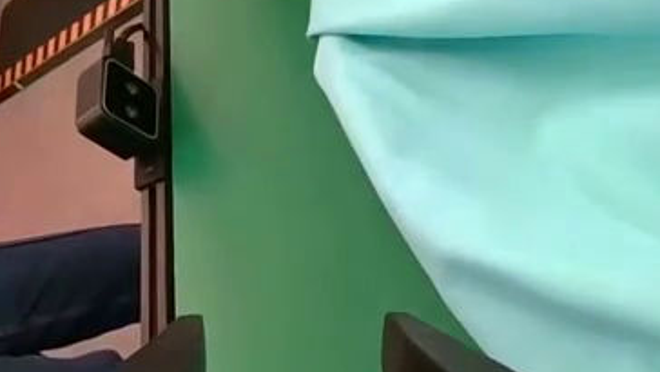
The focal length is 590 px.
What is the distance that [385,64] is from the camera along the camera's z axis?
11.39 inches

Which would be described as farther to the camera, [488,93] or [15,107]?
[15,107]

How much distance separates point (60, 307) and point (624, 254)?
649 millimetres

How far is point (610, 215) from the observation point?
229mm

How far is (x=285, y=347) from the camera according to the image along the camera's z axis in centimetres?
27.4

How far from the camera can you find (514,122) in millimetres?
263

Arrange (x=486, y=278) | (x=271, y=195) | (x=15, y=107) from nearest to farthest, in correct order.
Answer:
(x=486, y=278) → (x=271, y=195) → (x=15, y=107)

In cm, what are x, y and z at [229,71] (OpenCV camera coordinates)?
(-6.4, -7.1, 37.3)

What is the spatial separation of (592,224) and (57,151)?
206.0 centimetres

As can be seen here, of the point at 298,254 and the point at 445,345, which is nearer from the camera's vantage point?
the point at 445,345

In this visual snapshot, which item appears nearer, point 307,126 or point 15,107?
point 307,126

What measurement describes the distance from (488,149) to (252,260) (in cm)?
12.7

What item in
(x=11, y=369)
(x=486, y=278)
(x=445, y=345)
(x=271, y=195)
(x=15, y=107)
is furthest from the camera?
(x=15, y=107)

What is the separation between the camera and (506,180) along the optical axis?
247 mm

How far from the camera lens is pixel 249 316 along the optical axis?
0.954ft

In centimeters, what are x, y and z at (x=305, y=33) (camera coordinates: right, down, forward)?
(-1.6, -8.8, 35.4)

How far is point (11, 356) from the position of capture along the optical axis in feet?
2.174

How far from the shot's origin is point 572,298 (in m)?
0.208

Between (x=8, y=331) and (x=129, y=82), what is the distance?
45.8 centimetres

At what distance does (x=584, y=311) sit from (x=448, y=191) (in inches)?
2.66

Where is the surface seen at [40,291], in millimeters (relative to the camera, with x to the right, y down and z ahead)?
(-356, 128, 678)

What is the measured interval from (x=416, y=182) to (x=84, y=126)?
7.99 inches

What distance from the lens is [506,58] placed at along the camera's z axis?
10.92 inches
